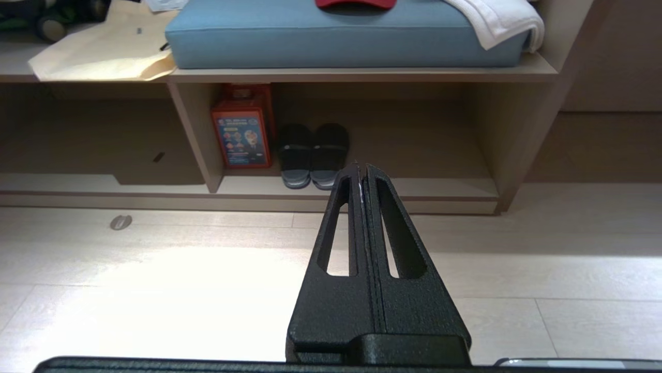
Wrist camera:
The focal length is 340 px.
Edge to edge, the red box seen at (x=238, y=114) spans 0.13 m.
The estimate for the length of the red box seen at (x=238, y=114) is 0.20 m.
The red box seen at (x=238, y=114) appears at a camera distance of 0.88 m.
